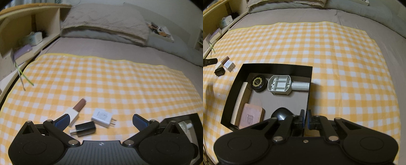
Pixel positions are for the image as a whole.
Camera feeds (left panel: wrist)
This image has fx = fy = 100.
Do you know how wide the white charger plug at (102, 117) is in centimeters? Answer in a sentence. To fit around the white charger plug at (102, 117), the fingers should spread 3.8 cm.
Camera-to-white charger plug at (102, 117) range in centimeters? Answer in a sentence. The white charger plug at (102, 117) lies at roughly 22.5 cm from the camera.
For the cloth at (114, 82) and the grey bed at (101, 49), whose distance to the camera is larger? Answer in a sentence. Of the cloth at (114, 82) and the grey bed at (101, 49), the more distant from the viewpoint is the grey bed.
how far is the thin green stalk at (24, 76) from the cloth at (114, 82) in real life
Measure in centimeters. Answer in a sentence. As the crow flies, the cloth at (114, 82) to the thin green stalk at (24, 76) is 36.9 cm.
